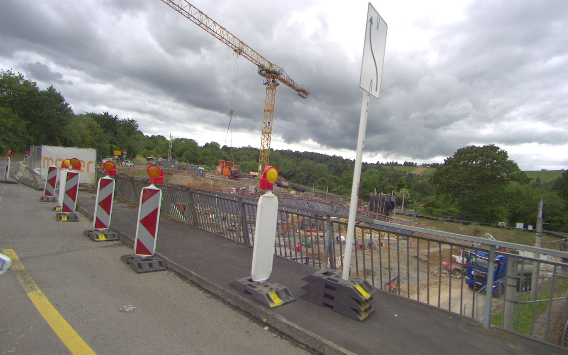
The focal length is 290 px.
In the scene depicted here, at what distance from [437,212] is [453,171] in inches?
454

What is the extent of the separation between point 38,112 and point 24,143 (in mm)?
5080

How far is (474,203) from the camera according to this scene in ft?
249

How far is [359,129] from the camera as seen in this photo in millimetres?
3295

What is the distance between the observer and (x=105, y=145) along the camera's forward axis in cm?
6868

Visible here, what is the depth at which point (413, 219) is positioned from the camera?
60.1m

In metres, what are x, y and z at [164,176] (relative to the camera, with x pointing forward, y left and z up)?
(60.11, 24.99, 1.70)

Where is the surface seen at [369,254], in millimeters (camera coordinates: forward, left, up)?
(35320, -10160, -8058)

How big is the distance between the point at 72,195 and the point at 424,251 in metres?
47.6

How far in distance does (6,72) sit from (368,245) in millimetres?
58171

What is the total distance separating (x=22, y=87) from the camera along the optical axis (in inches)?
1726

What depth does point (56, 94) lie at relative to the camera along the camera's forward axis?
151 feet

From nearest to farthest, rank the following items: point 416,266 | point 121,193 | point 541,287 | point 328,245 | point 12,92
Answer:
point 121,193 < point 541,287 < point 416,266 < point 328,245 < point 12,92

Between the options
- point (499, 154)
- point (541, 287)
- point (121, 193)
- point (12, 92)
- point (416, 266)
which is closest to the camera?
point (121, 193)

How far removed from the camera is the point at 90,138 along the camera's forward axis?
58510 mm

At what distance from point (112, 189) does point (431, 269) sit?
3432cm

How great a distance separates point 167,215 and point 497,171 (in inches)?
3097

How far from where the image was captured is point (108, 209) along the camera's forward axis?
20.1ft

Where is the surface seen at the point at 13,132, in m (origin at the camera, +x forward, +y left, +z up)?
(40.98, 38.19, 7.18)

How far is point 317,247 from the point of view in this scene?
3648 cm

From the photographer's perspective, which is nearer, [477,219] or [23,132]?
[23,132]

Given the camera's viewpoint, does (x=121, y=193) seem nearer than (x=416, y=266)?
Yes

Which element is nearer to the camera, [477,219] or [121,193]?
[121,193]
